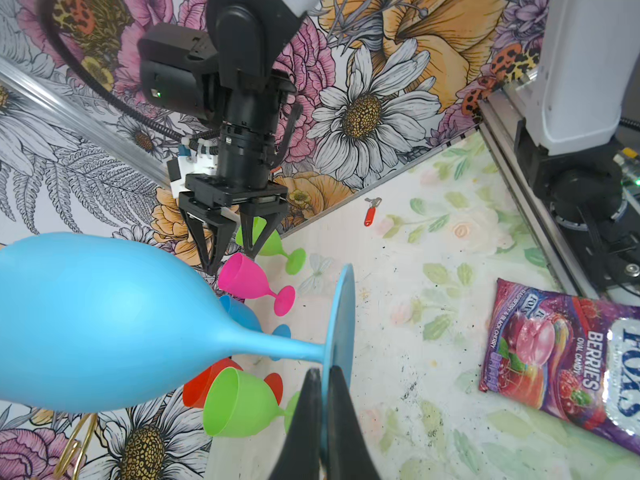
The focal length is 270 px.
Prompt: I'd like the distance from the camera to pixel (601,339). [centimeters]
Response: 26.8 centimeters.

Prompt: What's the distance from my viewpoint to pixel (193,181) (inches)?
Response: 11.1 inches.

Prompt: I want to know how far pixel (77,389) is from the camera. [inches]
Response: 4.3 inches.

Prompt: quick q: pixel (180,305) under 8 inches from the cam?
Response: Yes.

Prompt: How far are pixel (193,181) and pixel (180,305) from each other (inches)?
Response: 7.6 inches.

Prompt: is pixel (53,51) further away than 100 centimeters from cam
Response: No.

